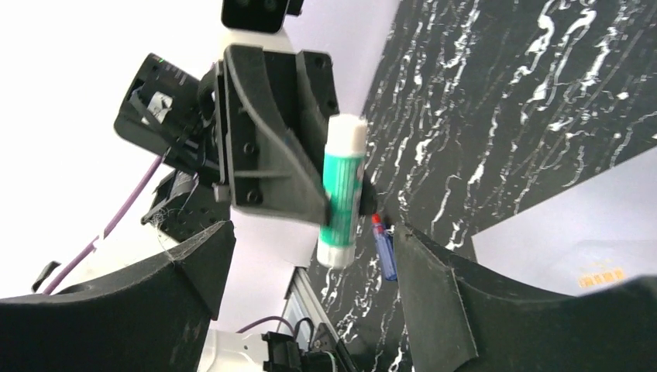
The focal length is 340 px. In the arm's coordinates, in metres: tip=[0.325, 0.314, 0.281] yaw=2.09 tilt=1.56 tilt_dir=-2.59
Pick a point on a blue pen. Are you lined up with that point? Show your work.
Blue pen: pixel (382, 238)
Spot straight below the gripper: (632, 310)
Gap right in the picture ≈ -0.258 m
Gap up in the picture ≈ 0.188 m
Picture right, in the arm's axes = (cos(yaw), sin(yaw)) = (cos(2.09), sin(2.09)) = (-0.496, 0.868)
Picture up, in the arm's axes = (-sin(yaw), cos(yaw)) = (-0.868, -0.496)
Move = gap right · picture right + gap up · picture up = -0.258 · (-0.496, 0.868) + 0.188 · (-0.868, -0.496) = (-0.035, -0.317) m
New position = tip + move = (0.325, 0.314) + (-0.035, -0.317) = (0.290, -0.003) m
Distance to move = √((-0.035)² + (-0.317)²) = 0.319 m
Lined up (within 0.02 m)? 0.319 ≥ 0.02, so no
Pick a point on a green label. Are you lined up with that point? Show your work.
Green label: pixel (343, 168)
Spot straight below the gripper: (632, 310)
Gap right in the picture ≈ 0.019 m, after correcting for the viewing angle (in raw pixels, the point is left of the landing spot)
Gap up in the picture ≈ 0.023 m
Picture right, in the arm's axes = (cos(yaw), sin(yaw)) = (cos(2.09), sin(2.09)) = (-0.496, 0.868)
Picture up, in the arm's axes = (-sin(yaw), cos(yaw)) = (-0.868, -0.496)
Move = gap right · picture right + gap up · picture up = 0.019 · (-0.496, 0.868) + 0.023 · (-0.868, -0.496) = (-0.029, 0.005) m
New position = tip + move = (0.325, 0.314) + (-0.029, 0.005) = (0.296, 0.319) m
Distance to move = √((-0.029)² + 0.005²) = 0.029 m
Lined up (within 0.02 m)? 0.029 ≥ 0.02, so no
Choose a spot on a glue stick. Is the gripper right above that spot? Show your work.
Glue stick: pixel (348, 125)
Spot straight below the gripper: (632, 310)
Gap right in the picture ≈ 0.033 m, after correcting for the viewing angle (in raw pixels, the point is left of the landing spot)
Gap up in the picture ≈ 0.034 m
Picture right, in the arm's axes = (cos(yaw), sin(yaw)) = (cos(2.09), sin(2.09)) = (-0.496, 0.868)
Picture up, in the arm's axes = (-sin(yaw), cos(yaw)) = (-0.868, -0.496)
Move = gap right · picture right + gap up · picture up = 0.033 · (-0.496, 0.868) + 0.034 · (-0.868, -0.496) = (-0.046, 0.012) m
New position = tip + move = (0.325, 0.314) + (-0.046, 0.012) = (0.279, 0.326) m
Distance to move = √((-0.046)² + 0.012²) = 0.048 m
Lined up (within 0.02 m)? 0.048 ≥ 0.02, so no
